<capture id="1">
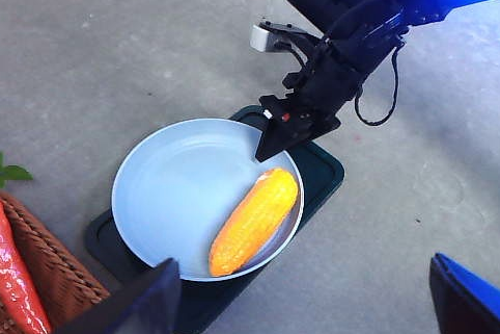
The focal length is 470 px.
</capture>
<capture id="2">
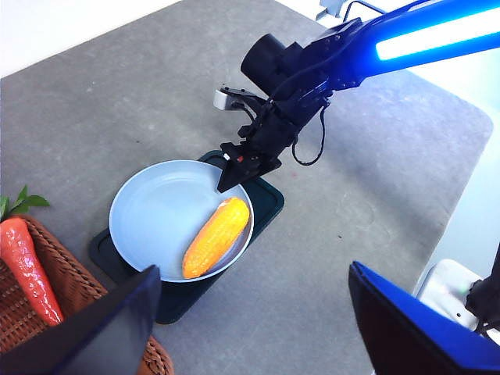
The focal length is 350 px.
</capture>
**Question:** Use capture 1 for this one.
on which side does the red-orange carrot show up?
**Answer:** Left.

